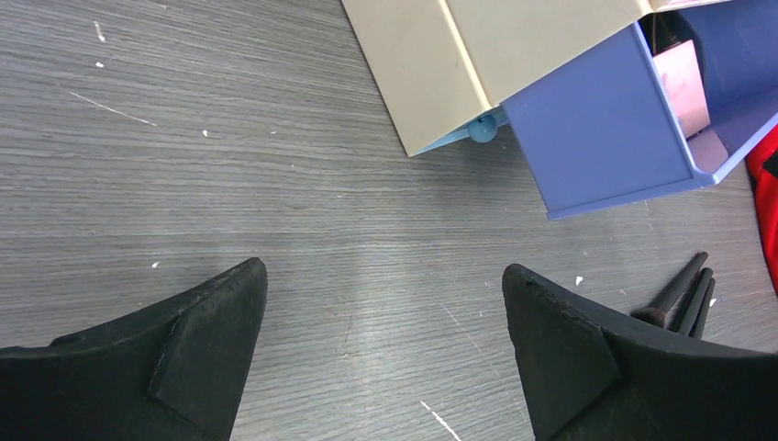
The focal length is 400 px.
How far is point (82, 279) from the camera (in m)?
0.172
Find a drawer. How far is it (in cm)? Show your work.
Position in the image: (608, 151)
Endpoints: (632, 25), (674, 192)
Apparent span = sqrt((674 - 632)**2 + (192 - 25)**2) = 172 px
Real span ~ 6.6 cm
Distance = focal length * real span / apparent span = 400 * 6.6 / 172 = 15.3 cm
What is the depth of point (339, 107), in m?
0.254
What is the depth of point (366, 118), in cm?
26.2
